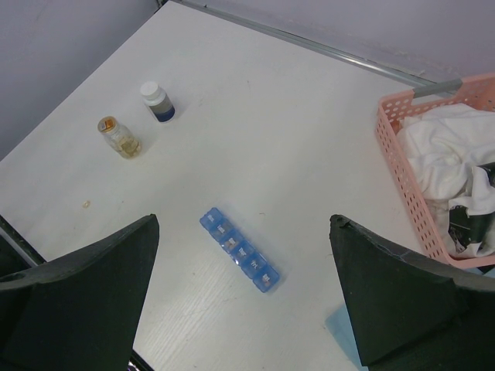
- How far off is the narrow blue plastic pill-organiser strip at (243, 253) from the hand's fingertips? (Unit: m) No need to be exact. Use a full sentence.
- The straight-line distance between the gripper tips and the narrow blue plastic pill-organiser strip at (243, 253) is 0.36 meters.
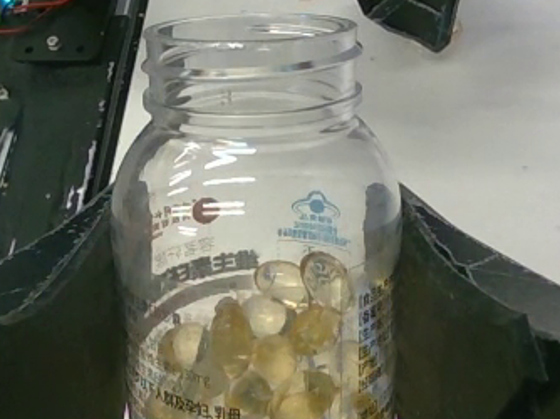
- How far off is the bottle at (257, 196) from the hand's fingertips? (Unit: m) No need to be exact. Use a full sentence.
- The straight-line distance between the gripper tips and the bottle at (257, 196) is 0.05 meters.
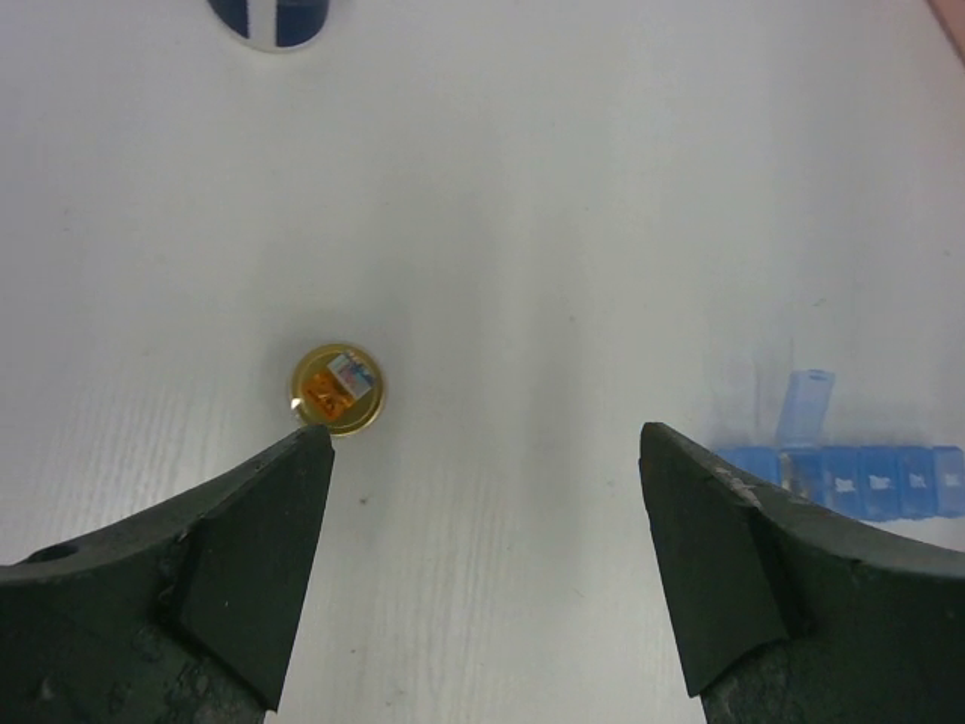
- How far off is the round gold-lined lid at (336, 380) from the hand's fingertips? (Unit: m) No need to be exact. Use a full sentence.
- The straight-line distance between the gripper tips and the round gold-lined lid at (336, 380) is 0.10 meters.
